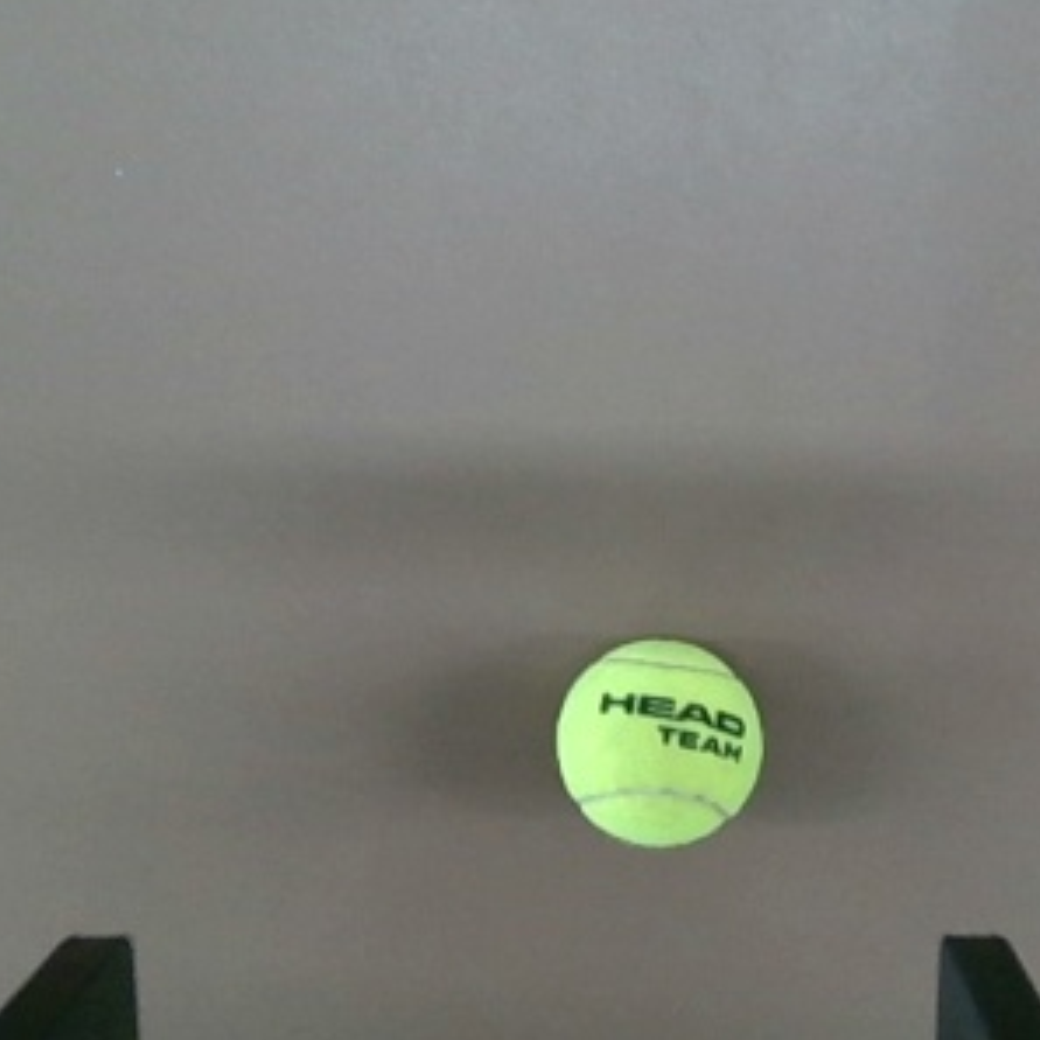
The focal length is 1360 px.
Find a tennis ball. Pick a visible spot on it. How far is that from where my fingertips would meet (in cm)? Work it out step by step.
Where the fingertips would meet: pixel (541, 959), depth ≈ 16.4 cm
Tennis ball: pixel (660, 737), depth ≈ 41.4 cm
Ahead = object depth − fingertip depth = 41.4 − 16.4 = 25.0 cm
Right of the fingertips ≈ 2.0 cm
Down from the fingertips ≈ 2.6 cm
Distance = √(ahead² + right² + down²) = √(25.0² + 2.0² + 2.6²) = 25.2 cm
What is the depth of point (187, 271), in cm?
44.4
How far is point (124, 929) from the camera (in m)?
0.484
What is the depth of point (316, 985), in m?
0.487
